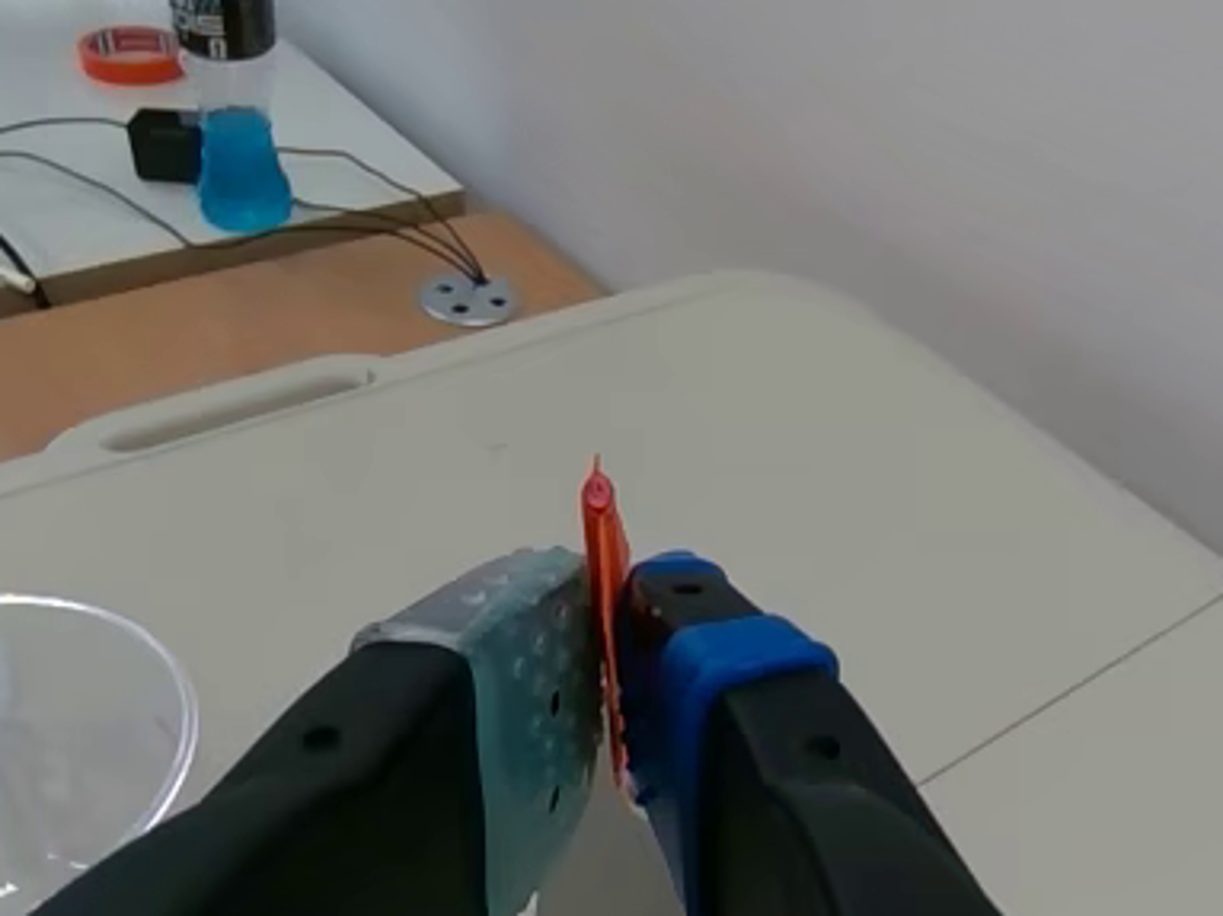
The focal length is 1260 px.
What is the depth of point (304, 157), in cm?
103.9
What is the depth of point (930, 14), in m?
0.65
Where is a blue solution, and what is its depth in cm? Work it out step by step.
Position in the image: (241, 189)
Edge pixels: (245, 110), (245, 231)
Size in the image = 231 - 110 = 121 px
Actual size ≈ 8.8 cm
Depth = focal length · actual size / size in the image = 1260 · 8.8 / 121 = 91.6 cm
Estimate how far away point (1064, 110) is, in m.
0.61
